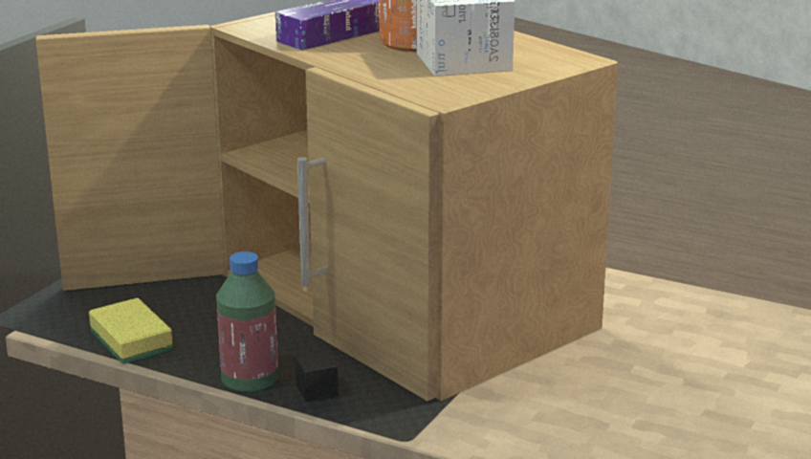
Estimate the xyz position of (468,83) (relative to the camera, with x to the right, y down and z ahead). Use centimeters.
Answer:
(6.6, -15.4, 152.3)

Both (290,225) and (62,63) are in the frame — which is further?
(290,225)

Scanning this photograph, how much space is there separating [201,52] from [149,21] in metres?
3.58

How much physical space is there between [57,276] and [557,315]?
896mm

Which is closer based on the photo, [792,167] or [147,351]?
[147,351]

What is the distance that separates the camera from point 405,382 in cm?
158.5

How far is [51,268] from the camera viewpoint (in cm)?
218.8

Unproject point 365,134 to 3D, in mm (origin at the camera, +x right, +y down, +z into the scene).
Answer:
(-42, -100, 1518)

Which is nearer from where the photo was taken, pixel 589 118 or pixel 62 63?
pixel 589 118

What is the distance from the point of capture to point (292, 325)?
1.73 m

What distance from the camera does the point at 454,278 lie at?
4.990 ft

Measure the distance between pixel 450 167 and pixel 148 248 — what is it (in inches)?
20.33

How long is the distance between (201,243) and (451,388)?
43.1cm

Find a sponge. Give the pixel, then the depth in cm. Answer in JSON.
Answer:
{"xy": [130, 330], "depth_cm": 165.9}

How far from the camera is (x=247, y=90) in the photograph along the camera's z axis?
1.78 meters

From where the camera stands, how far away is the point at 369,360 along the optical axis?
5.338ft

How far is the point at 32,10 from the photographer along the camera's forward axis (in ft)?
15.89

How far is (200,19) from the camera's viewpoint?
5.36 meters
